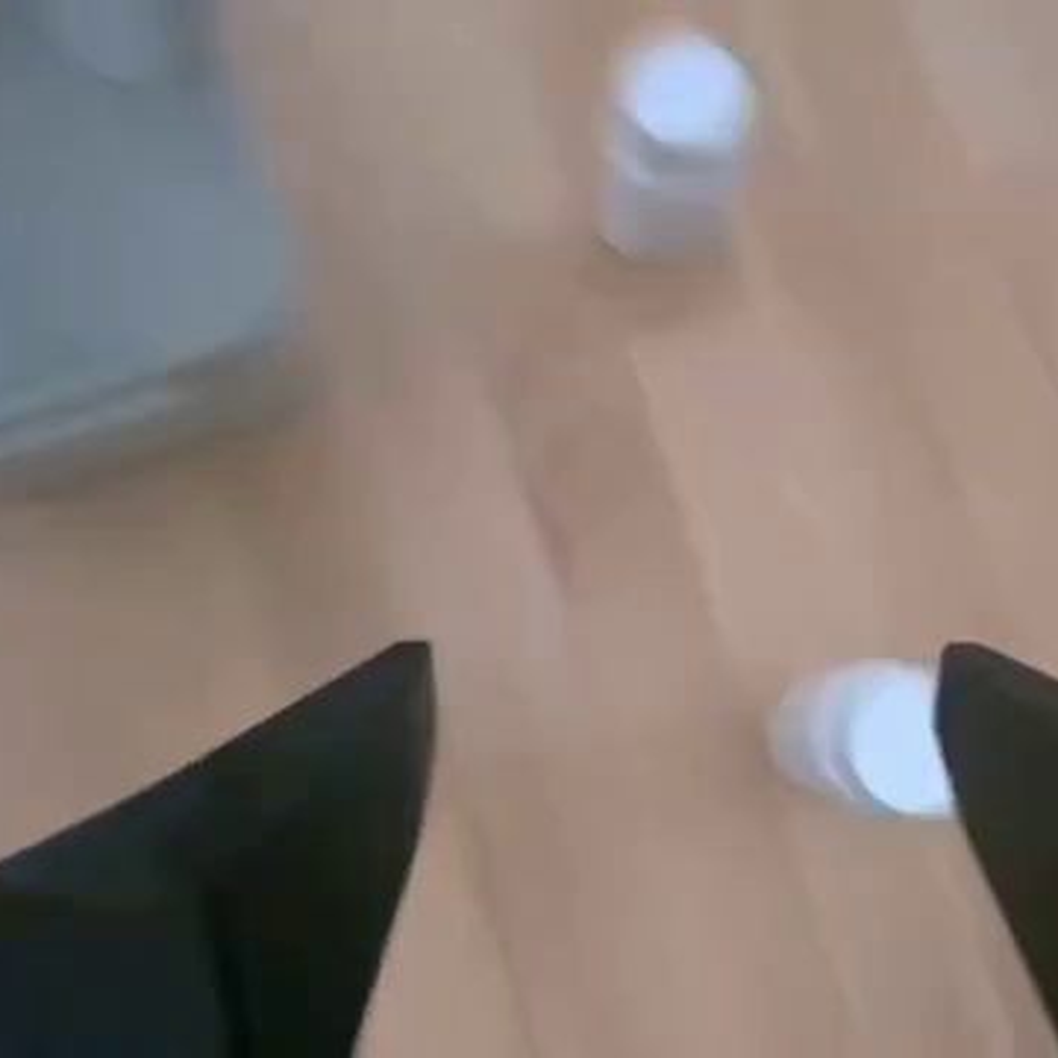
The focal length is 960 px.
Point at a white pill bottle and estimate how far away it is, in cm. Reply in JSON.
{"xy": [680, 133], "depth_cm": 25.9}
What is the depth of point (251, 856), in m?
0.06
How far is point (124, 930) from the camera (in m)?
0.05
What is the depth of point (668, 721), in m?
0.30
